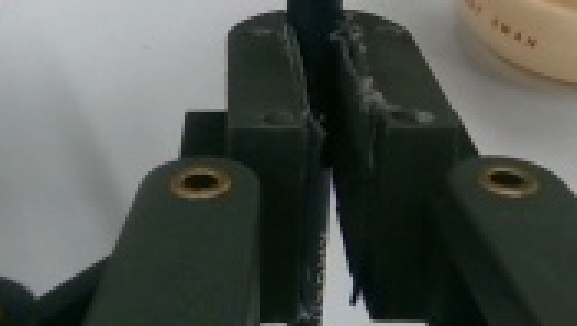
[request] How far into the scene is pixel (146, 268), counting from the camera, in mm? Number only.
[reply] 64
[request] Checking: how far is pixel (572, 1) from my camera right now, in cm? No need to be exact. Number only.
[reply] 22
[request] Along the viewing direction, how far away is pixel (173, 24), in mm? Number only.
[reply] 297
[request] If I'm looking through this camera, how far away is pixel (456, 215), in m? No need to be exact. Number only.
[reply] 0.07
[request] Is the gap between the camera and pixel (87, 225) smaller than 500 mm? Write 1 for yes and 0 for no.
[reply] 1
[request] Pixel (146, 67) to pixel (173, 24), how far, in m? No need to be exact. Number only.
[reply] 0.03
